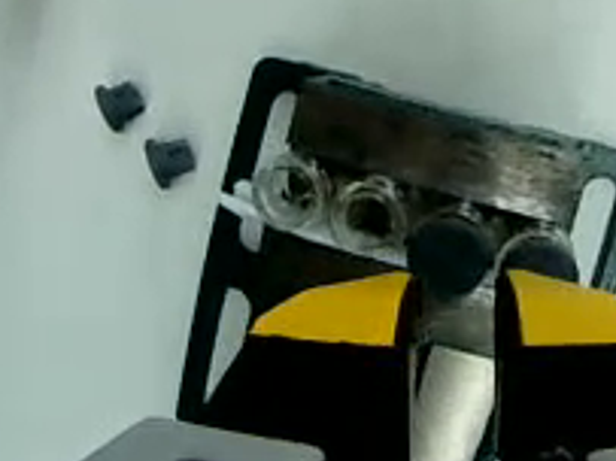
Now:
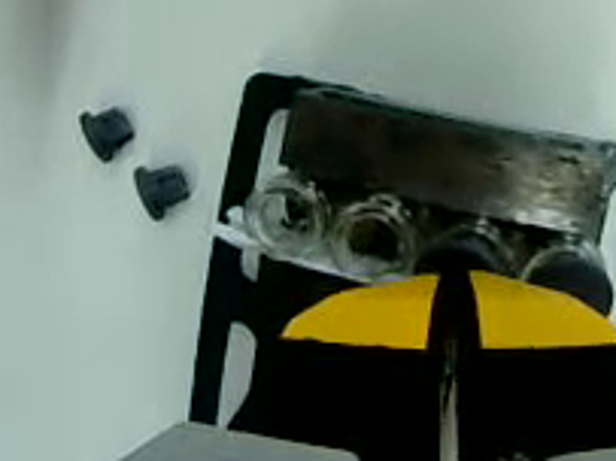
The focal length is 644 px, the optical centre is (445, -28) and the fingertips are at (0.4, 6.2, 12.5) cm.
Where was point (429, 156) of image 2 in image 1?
[420, 143]
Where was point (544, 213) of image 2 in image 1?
[522, 201]
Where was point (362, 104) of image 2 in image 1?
[362, 92]
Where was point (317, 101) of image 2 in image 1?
[320, 87]
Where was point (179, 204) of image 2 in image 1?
[185, 175]
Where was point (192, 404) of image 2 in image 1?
[184, 369]
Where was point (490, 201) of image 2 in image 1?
[473, 187]
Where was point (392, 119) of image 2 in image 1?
[390, 108]
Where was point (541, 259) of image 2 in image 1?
[517, 241]
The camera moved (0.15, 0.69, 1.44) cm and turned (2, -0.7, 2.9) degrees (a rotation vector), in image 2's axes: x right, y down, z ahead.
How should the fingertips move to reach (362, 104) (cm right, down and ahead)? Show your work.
Match in image 1: (362, 92)
Lens distortion: small
With the camera's turn undone = (362, 92) rotated by (-2, 0.7, -2.9) degrees = (376, 119)
Shift in y = 119 − 104 = 15 px
Pixels from centre = 119 − (-28) = 147 px
Depth = (focal length × move down − pixels from centre × move ahead) / shift = (644 × 0.69 − 147 × 1.44) / 15 = (444.36 − 211.68) / 15 = 232.68 / 15 = 15.5 cm
Right of the camera = (x − centre x) × depth / focal length = (362 − 445) × 15.5 / 644 = -2.0 cm
Down from the camera = (y − centre y) × depth / focal length = (104 − (-28)) × 15.5 / 644 = 3.2 cm
Offset = (right, down, depth) − fingertips = (-2.0, 3.2, 15.5) − (0.4, 6.2, 12.5) = (-2.4, -3.0, 3.0) cm
Is that point where the fingertips would close? no
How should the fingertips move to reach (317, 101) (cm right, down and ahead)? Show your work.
Match in image 1: (320, 87)
Lens distortion: small
With the camera's turn undone = (320, 87) rotated by (-2, 0.7, -2.9) degrees = (334, 116)
Shift in x = 334 − 317 = 17 px
Pixels from centre = 334 − 445 = -111 px
Depth = (focal length × move right − pixels from centre × move ahead) / shift = (644 × 0.15 − (-111) × 1.44) / 17 = (96.6 − (-159.84)) / 17 = 256.44 / 17 = 15.1 cm
Right of the camera = (x − centre x) × depth / focal length = (317 − 445) × 15.1 / 644 = -3.0 cm
Down from the camera = (y − centre y) × depth / focal length = (101 − (-28)) × 15.1 / 644 = 3.0 cm
Offset = (right, down, depth) − fingertips = (-3.0, 3.0, 15.1) − (0.4, 6.2, 12.5) = (-3.4, -3.2, 2.6) cm
Is that point where the fingertips would close? no
